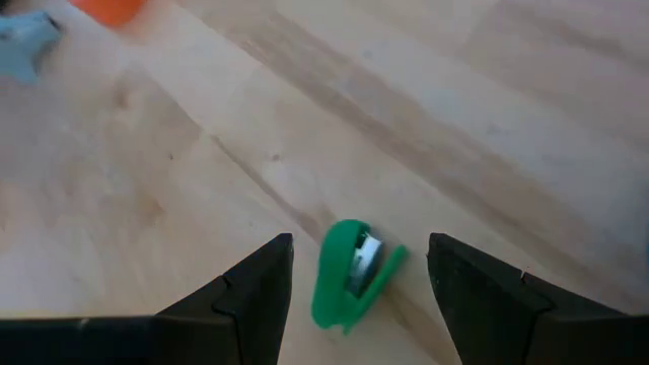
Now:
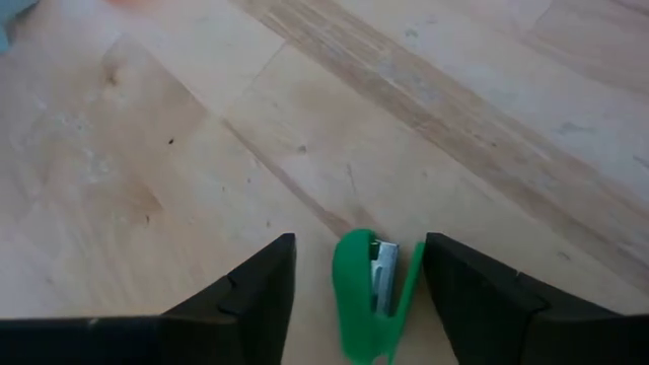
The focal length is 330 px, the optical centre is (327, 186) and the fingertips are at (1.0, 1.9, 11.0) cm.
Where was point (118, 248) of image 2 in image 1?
[130, 250]
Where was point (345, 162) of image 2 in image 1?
[311, 168]
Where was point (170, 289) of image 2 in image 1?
[173, 282]
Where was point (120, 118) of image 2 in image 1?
[129, 137]
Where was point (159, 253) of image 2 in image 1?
[163, 254]
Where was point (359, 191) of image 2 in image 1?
[323, 192]
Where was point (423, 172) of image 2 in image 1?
[376, 174]
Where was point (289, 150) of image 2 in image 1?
[266, 159]
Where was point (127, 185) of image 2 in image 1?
[136, 196]
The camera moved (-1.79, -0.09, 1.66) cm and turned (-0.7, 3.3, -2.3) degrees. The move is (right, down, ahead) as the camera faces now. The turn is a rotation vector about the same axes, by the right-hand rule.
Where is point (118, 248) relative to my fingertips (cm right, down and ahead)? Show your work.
In image 1: (130, 250)
Lens distortion: small
Without the rotation = (130, 250) rotated by (0.7, -3.3, 2.3) degrees = (101, 240)
Shift in x = 101 - 118 = -17 px
Pixels from centre = 101 - 327 = -226 px
Depth = (focal length * move right - pixels from centre * move ahead) / shift = (330 * (-1.79) - (-226) * 1.66) / (-17) = (-590.7 - (-375.16)) / (-17) = -215.54 / (-17) = 12.7 cm
Right of the camera = (x - centre x) * depth / focal length = (118 - 327) * 12.7 / 330 = -8.0 cm
Down from the camera = (y - centre y) * depth / focal length = (248 - 186) * 12.7 / 330 = 2.4 cm
From the fingertips = (right, down, depth) - fingertips = (-8.0, 2.4, 12.7) - (1.0, 1.9, 11.0) = (-9.0, 0.5, 1.7) cm
Between the fingers? no
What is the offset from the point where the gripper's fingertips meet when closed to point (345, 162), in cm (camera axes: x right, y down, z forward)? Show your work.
In image 1: (311, 168)
Lens distortion: small
Without the rotation = (311, 168) rotated by (0.7, -3.3, 2.3) degrees = (293, 163)
Shift in x = 293 - 345 = -52 px
Pixels from centre = 293 - 327 = -34 px
Depth = (focal length * move right - pixels from centre * move ahead) / shift = (330 * (-1.79) - (-34) * 1.66) / (-52) = (-590.7 - (-56.44)) / (-52) = -534.26 / (-52) = 10.3 cm
Right of the camera = (x - centre x) * depth / focal length = (345 - 327) * 10.3 / 330 = 0.6 cm
Down from the camera = (y - centre y) * depth / focal length = (162 - 186) * 10.3 / 330 = -0.7 cm
From the fingertips = (right, down, depth) - fingertips = (0.6, -0.7, 10.3) - (1.0, 1.9, 11.0) = (-0.4, -2.6, -0.7) cm
Between the fingers? no
